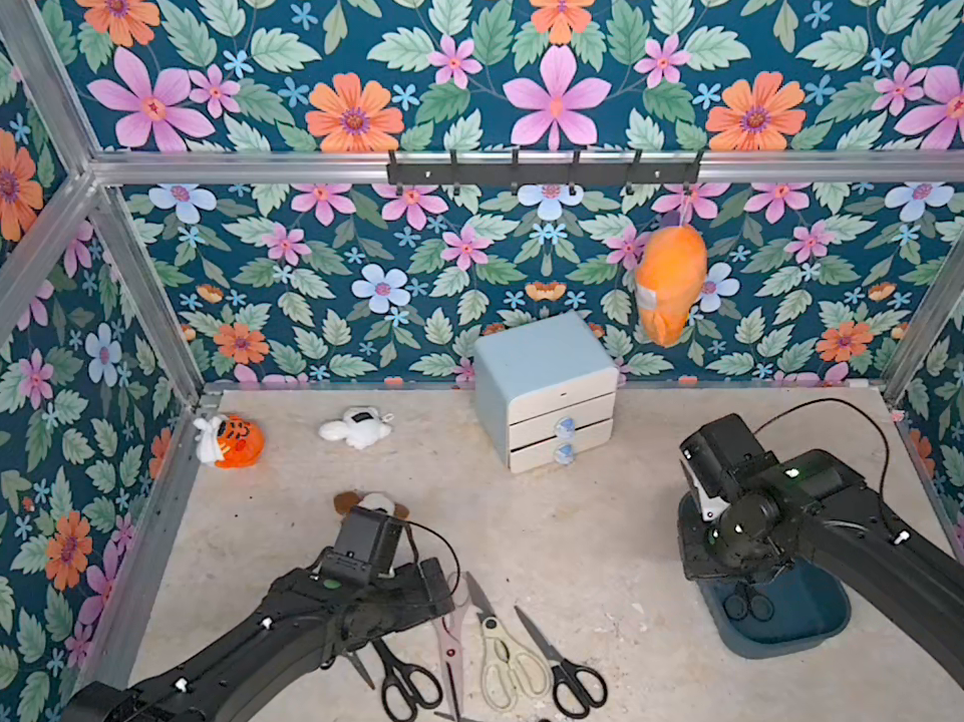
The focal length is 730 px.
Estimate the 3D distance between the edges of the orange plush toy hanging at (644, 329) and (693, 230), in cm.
14.8
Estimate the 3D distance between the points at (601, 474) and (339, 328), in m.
0.48
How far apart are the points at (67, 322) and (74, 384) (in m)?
0.08
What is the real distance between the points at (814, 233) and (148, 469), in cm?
106.6
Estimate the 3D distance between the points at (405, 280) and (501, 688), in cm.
60.4
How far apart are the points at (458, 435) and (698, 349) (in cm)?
42.3
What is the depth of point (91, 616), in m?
1.00
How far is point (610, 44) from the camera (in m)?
0.85
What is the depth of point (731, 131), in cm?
93.3
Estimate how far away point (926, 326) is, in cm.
114.8
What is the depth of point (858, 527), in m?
0.55
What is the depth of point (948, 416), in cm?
112.5
